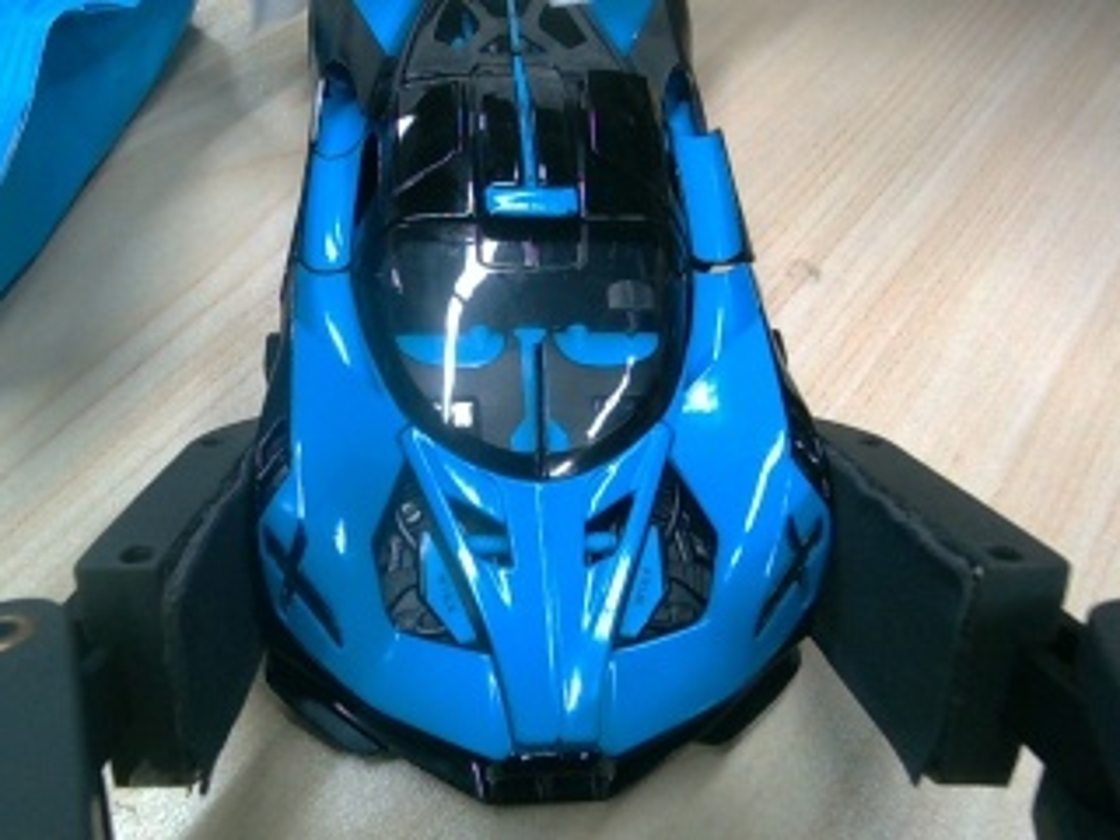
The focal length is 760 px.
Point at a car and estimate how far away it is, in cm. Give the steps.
Pixel: (544, 474)
Edge pixels: (267, 400), (803, 400)
Span in pixels = 803 − 267 = 536 px
Actual span ≈ 6.4 cm
Distance from the camera = focal length × actual span ÷ span in pixels = 760 × 6.4 ÷ 536 = 9.1 cm
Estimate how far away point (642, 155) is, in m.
0.102
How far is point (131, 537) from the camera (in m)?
0.063
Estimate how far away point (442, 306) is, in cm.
9.6
